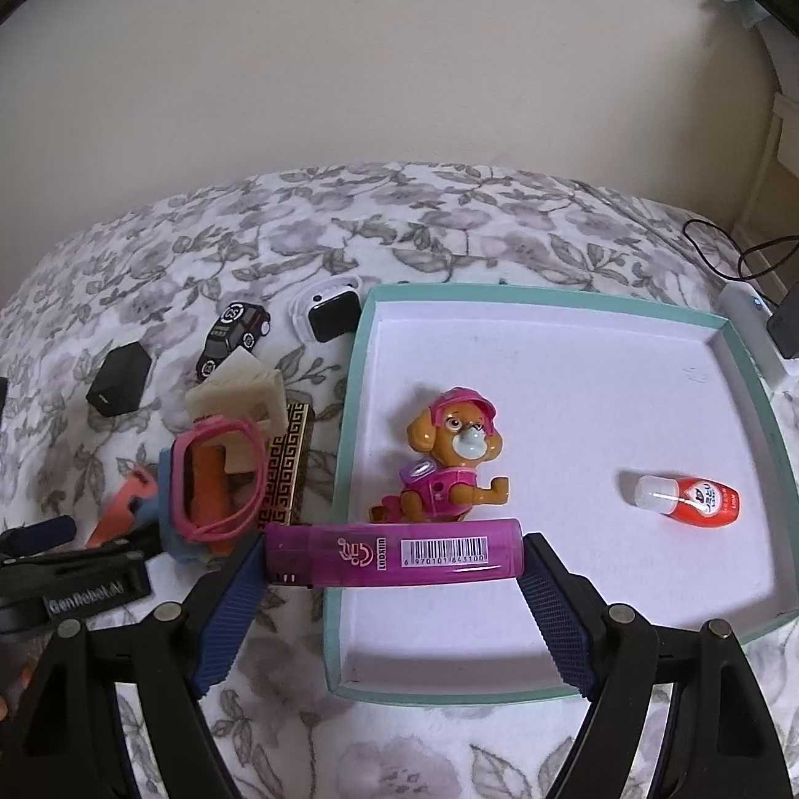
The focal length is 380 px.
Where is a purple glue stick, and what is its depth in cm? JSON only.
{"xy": [393, 555], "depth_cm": 10.7}
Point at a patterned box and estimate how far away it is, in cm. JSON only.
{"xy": [289, 473], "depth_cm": 19.3}
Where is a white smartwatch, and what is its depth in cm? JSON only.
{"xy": [326, 310], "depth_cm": 23.4}
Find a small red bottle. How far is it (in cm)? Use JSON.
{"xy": [687, 500], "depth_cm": 15.4}
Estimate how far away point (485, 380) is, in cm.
22.4
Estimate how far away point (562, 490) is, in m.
0.186
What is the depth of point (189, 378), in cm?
25.1
